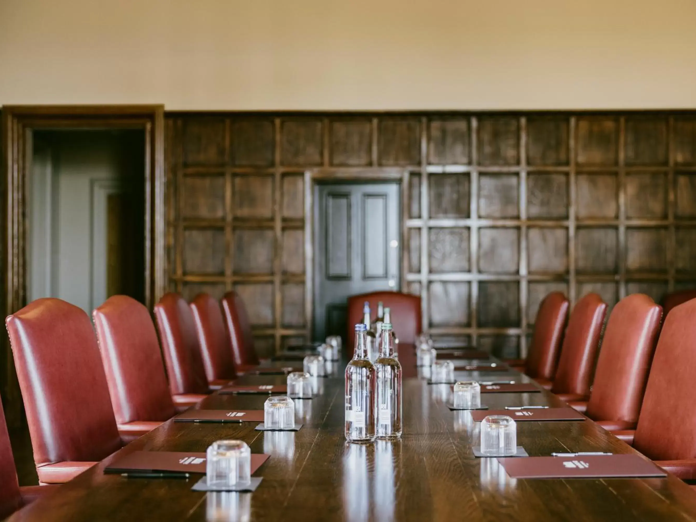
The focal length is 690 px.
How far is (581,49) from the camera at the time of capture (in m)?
5.68

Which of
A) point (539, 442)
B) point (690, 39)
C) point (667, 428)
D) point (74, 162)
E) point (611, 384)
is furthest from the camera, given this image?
point (74, 162)

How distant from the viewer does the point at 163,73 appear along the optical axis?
580cm

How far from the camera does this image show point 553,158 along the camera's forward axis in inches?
224

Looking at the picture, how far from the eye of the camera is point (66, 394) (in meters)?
1.93

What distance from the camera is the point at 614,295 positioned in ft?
18.6

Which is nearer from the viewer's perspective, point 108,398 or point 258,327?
point 108,398

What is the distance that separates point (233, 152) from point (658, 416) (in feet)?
14.6

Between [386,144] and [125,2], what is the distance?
2481 mm

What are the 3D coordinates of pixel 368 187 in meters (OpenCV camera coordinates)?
(0.18, -0.63, 5.90)

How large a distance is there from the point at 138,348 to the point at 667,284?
4.59m

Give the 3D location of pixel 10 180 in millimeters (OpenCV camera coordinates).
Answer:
(-2783, -664, 5755)

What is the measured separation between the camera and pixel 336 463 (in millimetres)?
1445

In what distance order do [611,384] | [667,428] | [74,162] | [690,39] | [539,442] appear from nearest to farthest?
[539,442] < [667,428] < [611,384] < [690,39] < [74,162]

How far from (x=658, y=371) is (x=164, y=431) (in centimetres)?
147

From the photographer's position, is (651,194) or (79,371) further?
(651,194)

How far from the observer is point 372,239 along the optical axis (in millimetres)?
5907

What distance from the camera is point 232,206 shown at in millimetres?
5841

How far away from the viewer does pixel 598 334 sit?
10.2 feet

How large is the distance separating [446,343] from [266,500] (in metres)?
4.48

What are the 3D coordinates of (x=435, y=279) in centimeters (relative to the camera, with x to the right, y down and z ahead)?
(73, 16, 574)

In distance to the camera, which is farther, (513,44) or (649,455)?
(513,44)

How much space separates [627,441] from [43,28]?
5.61m
